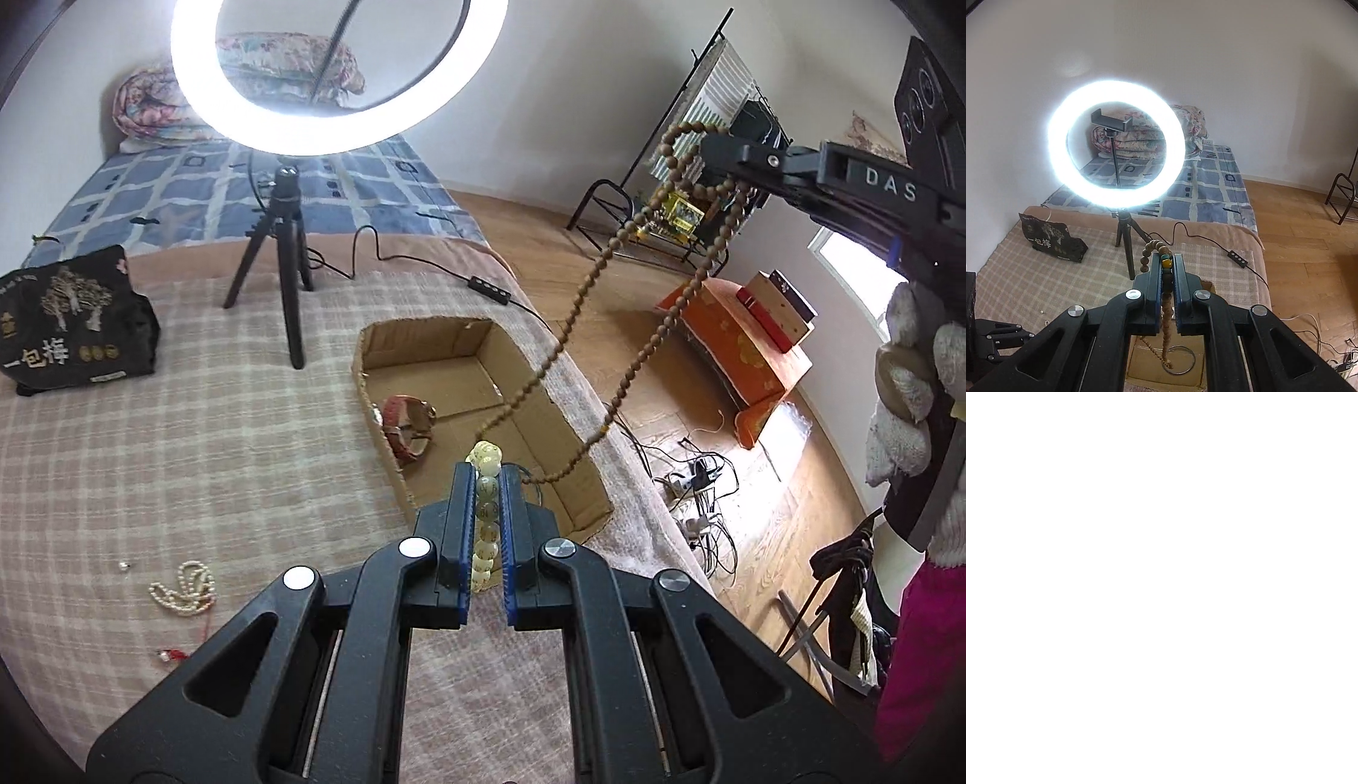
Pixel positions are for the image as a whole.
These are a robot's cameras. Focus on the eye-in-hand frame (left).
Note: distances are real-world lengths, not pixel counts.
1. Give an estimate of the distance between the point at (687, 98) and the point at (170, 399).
2.134 m
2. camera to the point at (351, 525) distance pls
0.280 m
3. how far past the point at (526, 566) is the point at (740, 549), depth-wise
0.810 m
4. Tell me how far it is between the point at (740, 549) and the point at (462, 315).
1.118 m
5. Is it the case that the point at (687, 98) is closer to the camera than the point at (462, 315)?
no
